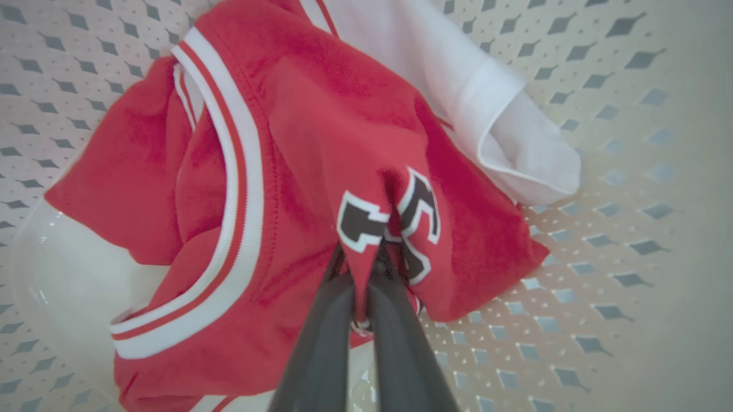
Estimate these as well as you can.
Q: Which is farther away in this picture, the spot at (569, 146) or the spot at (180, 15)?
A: spot at (180, 15)
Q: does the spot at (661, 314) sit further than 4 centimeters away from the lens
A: yes
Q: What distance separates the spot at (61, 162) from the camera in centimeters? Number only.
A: 15.6
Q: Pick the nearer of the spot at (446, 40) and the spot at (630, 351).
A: spot at (630, 351)
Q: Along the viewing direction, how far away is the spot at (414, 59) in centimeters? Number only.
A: 12.6
